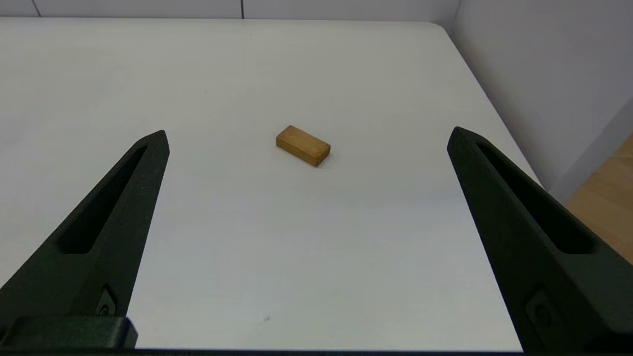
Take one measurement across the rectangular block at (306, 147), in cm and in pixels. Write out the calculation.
True span ~ 6.4 cm
Opposite edges: (279, 133), (325, 157)
Span in pixels = sqrt((325 - 279)**2 + (157 - 133)**2) = 52 px
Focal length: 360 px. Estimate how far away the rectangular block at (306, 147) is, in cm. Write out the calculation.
Depth = focal length * true span / span in pixels = 360 * 6.4 / 52 = 44.3 cm
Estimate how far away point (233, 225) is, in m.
0.365
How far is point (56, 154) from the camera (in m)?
0.441
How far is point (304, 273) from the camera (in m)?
0.327
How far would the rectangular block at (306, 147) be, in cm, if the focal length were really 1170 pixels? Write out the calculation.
Depth = focal length * true span / span in pixels = 1170 * 6.4 / 52 = 144.0 cm
